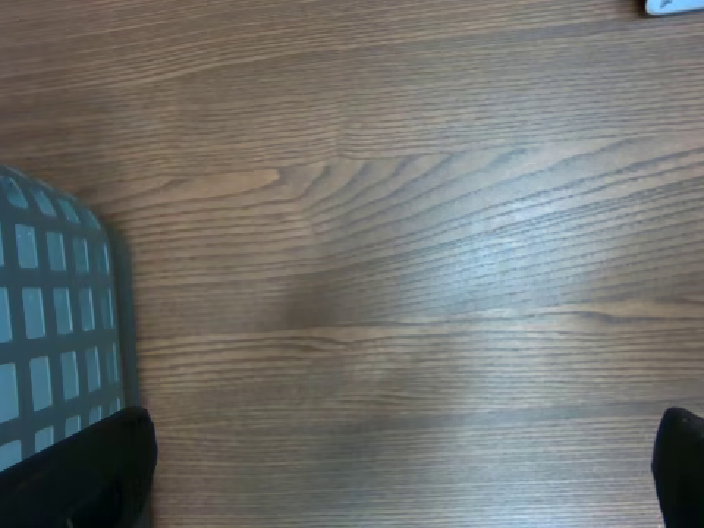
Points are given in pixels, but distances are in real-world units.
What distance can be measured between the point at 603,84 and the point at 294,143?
238mm

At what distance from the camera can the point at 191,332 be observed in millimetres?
376

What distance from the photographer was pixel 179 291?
379mm

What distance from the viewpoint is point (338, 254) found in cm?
36.2

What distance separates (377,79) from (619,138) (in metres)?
0.187

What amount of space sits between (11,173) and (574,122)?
1.188 feet

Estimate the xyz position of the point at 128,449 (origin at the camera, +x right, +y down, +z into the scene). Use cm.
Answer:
(-4.1, 3.4, 9.1)

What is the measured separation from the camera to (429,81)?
1.178ft

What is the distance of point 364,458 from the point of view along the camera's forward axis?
13.82 inches

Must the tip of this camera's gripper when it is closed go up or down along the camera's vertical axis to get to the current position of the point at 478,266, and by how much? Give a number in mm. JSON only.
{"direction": "up", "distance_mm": 32}

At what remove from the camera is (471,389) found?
34.2 cm

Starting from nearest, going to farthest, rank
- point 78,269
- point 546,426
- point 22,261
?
1. point 22,261
2. point 78,269
3. point 546,426

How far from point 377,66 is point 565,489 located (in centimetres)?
34.4

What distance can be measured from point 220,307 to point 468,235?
0.641 feet

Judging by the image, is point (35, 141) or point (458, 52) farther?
point (35, 141)

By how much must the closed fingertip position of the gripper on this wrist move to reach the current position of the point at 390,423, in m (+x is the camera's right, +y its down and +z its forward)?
(0.021, 0.083, 0.255)

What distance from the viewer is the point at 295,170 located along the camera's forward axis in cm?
37.1

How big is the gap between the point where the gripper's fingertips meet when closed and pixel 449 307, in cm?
26.1

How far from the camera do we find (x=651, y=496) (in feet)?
0.269

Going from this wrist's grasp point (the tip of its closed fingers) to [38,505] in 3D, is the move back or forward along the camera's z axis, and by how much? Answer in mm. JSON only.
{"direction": "back", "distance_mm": 24}

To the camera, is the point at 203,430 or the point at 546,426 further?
the point at 203,430

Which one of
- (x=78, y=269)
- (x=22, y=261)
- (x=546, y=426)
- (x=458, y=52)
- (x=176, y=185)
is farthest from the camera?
(x=176, y=185)

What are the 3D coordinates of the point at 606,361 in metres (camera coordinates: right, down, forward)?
(0.184, 0.071, 0.328)

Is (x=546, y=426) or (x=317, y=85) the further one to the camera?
(x=317, y=85)

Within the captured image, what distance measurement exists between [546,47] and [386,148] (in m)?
0.143

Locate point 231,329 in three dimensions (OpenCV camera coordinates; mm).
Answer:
(-91, 50, 372)

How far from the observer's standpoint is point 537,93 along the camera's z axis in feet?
1.135
